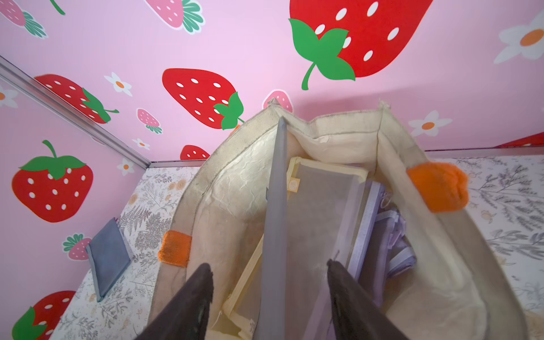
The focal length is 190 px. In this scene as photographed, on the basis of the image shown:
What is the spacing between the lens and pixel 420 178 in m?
0.164

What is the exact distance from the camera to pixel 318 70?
32.1 cm

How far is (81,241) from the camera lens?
0.618m

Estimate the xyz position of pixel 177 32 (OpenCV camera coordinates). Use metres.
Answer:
(-0.158, -0.216, 0.328)

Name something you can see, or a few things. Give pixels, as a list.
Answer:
- yellow mesh pouch [323,200]
- flat grey pencil pouch [276,206]

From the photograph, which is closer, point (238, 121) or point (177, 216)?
point (177, 216)

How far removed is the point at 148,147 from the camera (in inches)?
27.59

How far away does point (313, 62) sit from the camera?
313 mm

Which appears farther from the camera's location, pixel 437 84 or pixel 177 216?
pixel 437 84

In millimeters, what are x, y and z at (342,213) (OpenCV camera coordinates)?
(94, 56, 241)

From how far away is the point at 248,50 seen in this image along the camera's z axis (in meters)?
0.323

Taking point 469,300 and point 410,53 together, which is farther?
point 410,53

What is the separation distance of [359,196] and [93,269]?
2.490 feet

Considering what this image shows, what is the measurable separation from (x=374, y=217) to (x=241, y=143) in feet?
0.658

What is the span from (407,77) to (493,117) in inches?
6.49

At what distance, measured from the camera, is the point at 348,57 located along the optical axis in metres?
0.294

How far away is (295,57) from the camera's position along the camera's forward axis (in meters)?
0.312

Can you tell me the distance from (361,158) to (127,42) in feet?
1.523
